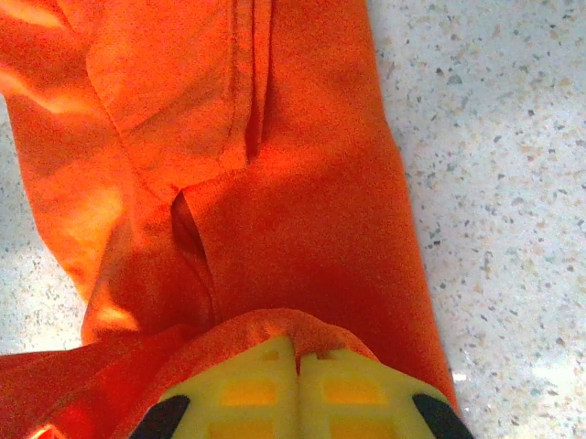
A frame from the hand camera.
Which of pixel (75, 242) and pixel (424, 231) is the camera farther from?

pixel (75, 242)

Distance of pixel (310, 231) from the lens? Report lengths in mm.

168

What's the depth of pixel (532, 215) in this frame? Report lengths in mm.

146

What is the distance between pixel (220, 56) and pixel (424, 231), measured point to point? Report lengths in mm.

123

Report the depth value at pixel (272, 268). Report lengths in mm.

174

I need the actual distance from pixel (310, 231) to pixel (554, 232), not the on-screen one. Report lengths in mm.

101

